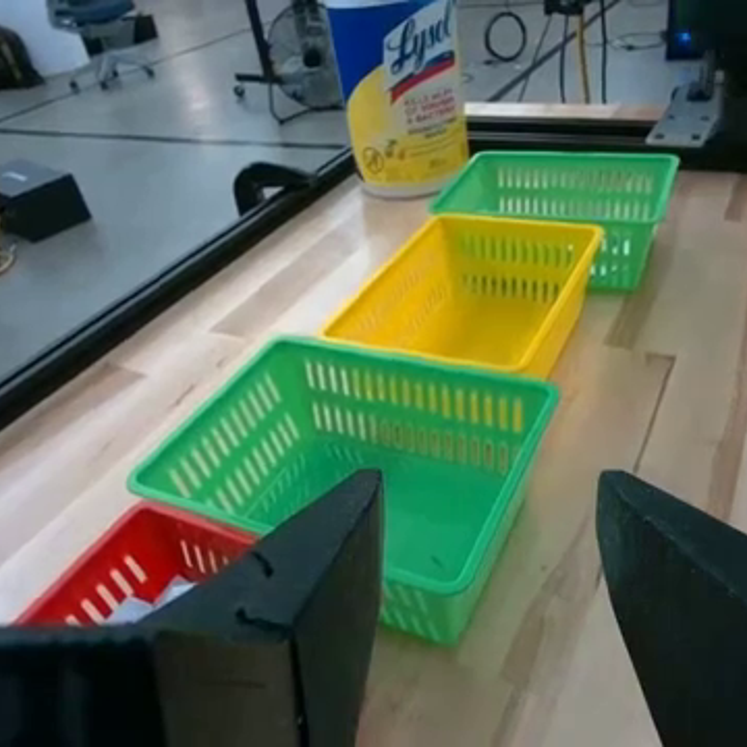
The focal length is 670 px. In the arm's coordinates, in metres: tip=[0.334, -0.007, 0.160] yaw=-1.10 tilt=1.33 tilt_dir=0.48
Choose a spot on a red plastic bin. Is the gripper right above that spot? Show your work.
Red plastic bin: at (160, 546)
Where the gripper would land: below the picture
Gap right in the picture ≈ -0.122 m
Gap up in the picture ≈ 0.101 m
Picture right, in the arm's axes = (cos(yaw), sin(yaw)) = (cos(-1.10), sin(-1.10)) = (0.454, -0.891)
Picture up, in the arm's axes = (-sin(yaw), cos(yaw)) = (0.891, 0.454)
Move = gap right × picture right + gap up × picture up = -0.122 × (0.454, -0.891) + 0.101 × (0.891, 0.454) = (0.035, 0.155) m
Target = tip + move = (0.334, -0.007) + (0.035, 0.155) = (0.369, 0.148) m
Length of the move = √(0.035² + 0.155²) = 0.159 m
Lined up (within 0.02 m)? 0.159 ≥ 0.02, so no
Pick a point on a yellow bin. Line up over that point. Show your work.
Yellow bin: at (474, 297)
Where the gripper would land: below the picture
Gap right in the picture ≈ 0.011 m
Gap up in the picture ≈ 0.326 m
Picture right, in the arm's axes = (cos(yaw), sin(yaw)) = (cos(-1.10), sin(-1.10)) = (0.454, -0.891)
Picture up, in the arm's axes = (-sin(yaw), cos(yaw)) = (0.891, 0.454)
Move = gap right × picture right + gap up × picture up = 0.011 × (0.454, -0.891) + 0.326 × (0.891, 0.454) = (0.295, 0.138) m
Target = tip + move = (0.334, -0.007) + (0.295, 0.138) = (0.629, 0.131) m
Length of the move = √(0.295² + 0.138²) = 0.326 m
Lined up to begin with (within 0.02 m)? 0.326 ≥ 0.02, so no
